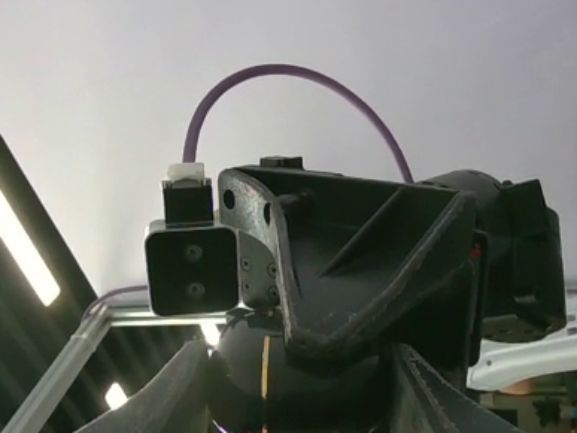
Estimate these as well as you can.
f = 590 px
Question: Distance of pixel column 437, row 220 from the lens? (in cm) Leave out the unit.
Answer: 17.5

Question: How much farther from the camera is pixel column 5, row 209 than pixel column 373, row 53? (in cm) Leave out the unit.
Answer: 165.3

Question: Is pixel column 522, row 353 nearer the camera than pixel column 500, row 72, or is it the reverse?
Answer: pixel column 522, row 353

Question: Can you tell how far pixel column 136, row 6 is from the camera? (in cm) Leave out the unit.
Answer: 68.9

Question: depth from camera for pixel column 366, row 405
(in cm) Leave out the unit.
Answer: 13.1

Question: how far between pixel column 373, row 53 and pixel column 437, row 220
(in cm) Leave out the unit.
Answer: 51.5

